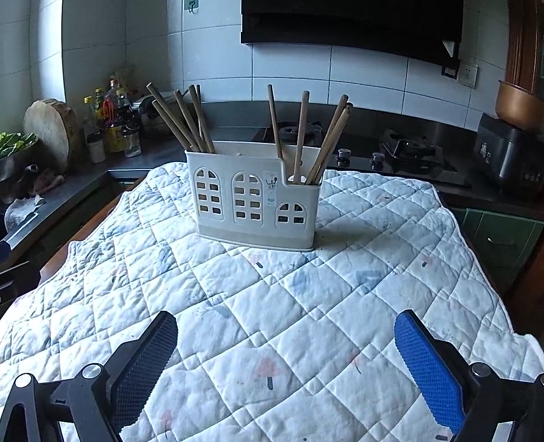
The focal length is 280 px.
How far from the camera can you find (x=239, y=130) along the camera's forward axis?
1.144 m

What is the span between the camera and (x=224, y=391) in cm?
23.0

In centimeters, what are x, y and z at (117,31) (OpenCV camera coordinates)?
(-75.3, -92.8, 96.1)

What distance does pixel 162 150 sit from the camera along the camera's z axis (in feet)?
3.110

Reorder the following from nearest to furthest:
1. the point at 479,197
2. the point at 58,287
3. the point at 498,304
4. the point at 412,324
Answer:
1. the point at 412,324
2. the point at 498,304
3. the point at 58,287
4. the point at 479,197

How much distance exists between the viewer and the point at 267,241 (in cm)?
41.9

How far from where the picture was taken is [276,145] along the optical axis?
39.7cm

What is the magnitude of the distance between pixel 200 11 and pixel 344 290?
4.152ft

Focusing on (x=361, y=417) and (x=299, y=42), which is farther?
(x=299, y=42)

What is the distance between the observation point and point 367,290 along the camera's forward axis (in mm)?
348

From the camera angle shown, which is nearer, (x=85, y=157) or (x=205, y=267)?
(x=205, y=267)

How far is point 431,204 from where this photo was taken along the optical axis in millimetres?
551

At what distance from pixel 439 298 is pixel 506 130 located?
2.504 ft

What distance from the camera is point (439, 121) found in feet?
3.413

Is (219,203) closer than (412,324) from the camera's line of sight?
No

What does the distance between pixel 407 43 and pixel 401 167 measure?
56.1 cm

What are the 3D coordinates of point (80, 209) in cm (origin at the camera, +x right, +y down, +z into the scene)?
(-58.6, -4.5, 70.4)

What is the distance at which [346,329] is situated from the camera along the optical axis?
0.970ft

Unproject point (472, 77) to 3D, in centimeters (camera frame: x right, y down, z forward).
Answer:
(88.8, -66.7, 88.1)

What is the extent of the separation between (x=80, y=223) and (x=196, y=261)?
0.569 m

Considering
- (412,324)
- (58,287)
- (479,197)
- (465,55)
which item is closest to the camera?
(412,324)

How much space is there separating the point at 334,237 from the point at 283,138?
22.15 inches

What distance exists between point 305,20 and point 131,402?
46.85 inches
